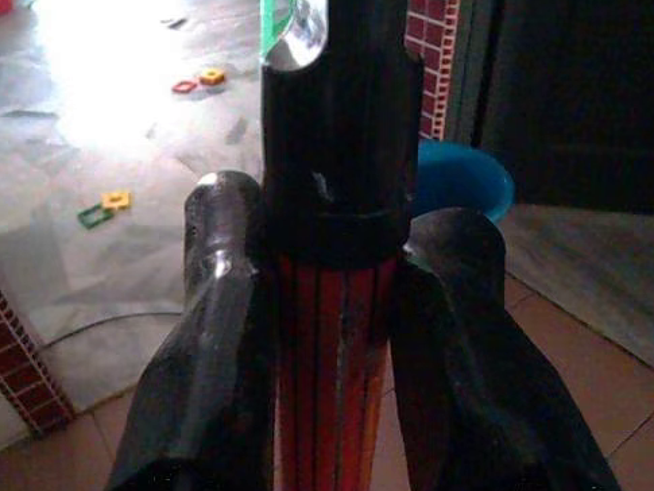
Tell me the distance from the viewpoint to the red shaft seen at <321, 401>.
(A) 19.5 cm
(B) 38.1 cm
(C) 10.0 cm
C

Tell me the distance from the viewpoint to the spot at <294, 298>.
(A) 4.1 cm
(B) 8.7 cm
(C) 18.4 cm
B

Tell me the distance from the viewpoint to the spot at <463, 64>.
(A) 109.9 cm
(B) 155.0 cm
A

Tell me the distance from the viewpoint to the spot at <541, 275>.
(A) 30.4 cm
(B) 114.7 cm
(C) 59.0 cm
B

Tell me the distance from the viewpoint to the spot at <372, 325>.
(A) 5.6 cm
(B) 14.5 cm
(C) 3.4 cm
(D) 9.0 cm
D

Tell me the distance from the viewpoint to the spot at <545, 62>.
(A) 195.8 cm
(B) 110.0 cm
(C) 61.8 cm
B

